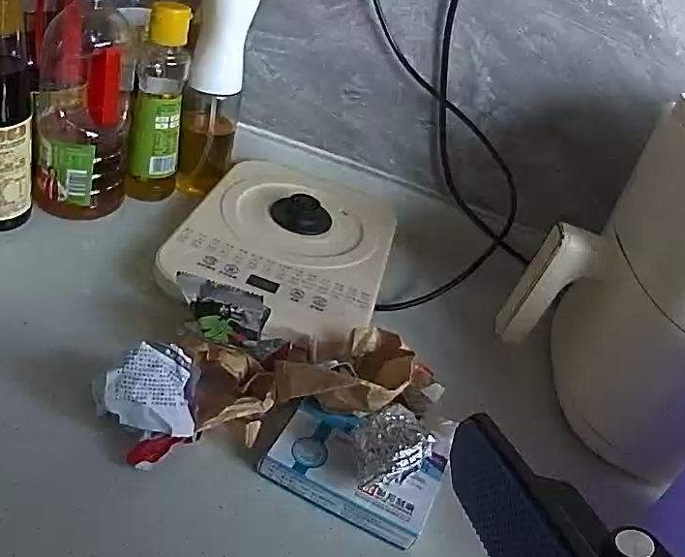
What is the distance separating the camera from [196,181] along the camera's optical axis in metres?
0.565

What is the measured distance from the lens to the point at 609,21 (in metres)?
0.475

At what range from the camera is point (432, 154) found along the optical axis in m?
0.584

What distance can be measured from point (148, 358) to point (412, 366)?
0.530 feet

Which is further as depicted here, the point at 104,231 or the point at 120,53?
the point at 104,231

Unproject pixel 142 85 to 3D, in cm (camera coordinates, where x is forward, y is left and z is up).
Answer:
(48.2, 17.1, 17.0)

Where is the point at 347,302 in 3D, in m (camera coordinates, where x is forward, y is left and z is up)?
(0.460, -0.004, -0.018)

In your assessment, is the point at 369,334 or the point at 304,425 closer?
the point at 304,425

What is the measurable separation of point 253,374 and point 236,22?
30.3cm

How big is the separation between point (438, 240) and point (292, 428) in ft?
1.016

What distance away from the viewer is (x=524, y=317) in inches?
18.63

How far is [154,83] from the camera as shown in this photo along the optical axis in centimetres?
48.0

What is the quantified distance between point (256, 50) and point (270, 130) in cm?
8.5

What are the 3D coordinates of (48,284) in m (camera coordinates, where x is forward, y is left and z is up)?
(0.418, 0.224, -0.006)

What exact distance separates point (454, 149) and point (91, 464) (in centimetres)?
43.6

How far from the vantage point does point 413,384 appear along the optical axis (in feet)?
1.301

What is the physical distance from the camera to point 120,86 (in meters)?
0.435

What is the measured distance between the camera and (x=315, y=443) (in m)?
0.354

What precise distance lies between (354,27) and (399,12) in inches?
1.81

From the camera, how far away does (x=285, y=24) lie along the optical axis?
1.771 ft

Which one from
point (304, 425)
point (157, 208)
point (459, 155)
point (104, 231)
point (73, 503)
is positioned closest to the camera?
point (73, 503)

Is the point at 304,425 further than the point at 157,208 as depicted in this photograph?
No

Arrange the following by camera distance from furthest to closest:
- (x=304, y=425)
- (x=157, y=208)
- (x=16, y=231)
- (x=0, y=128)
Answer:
(x=157, y=208)
(x=16, y=231)
(x=0, y=128)
(x=304, y=425)
